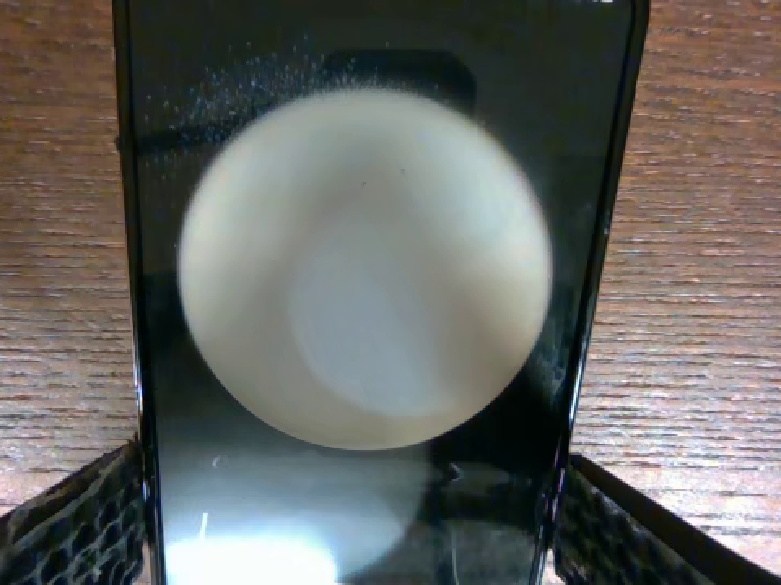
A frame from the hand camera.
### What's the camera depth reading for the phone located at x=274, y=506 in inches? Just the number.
4

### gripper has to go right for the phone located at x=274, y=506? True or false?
False.

